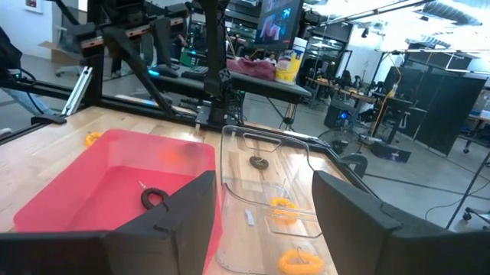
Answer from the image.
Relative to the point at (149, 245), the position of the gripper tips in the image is higher.
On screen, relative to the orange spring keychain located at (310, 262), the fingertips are higher.
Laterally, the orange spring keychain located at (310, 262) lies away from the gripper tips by 77 millimetres to the right.
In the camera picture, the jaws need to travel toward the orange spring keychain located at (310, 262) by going down.
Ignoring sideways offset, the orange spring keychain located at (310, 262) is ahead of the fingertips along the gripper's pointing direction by 148 millimetres.
